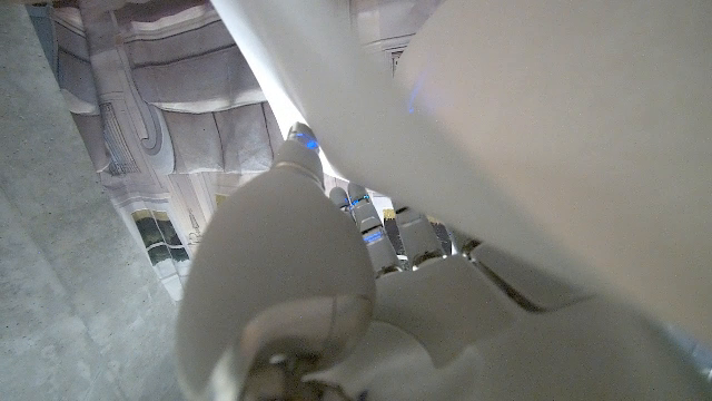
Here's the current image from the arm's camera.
When you look at this photo, can you tell me which of the two, the point at (126, 336) or the point at (118, 139), is positioned farther away from the camera that took it?
Answer:
The point at (126, 336).
When you look at this photo, can you tell me which of the two, the point at (206, 130) or the point at (98, 223), is positioned farther away from the camera that took it?
Answer:
The point at (98, 223).
Depth estimate for the point at (99, 82), please. Measure in millimetres.
Answer:
669 mm.
Estimate the camera's range to the point at (191, 28). Measure in millimetres.
Answer:
591 mm.
distance camera the point at (90, 56)
Measure in millimetres.
Answer:
645 mm.
Distance of the point at (98, 223) relative to the point at (90, 56)? Measure in millimetres.
Answer:
465 mm.
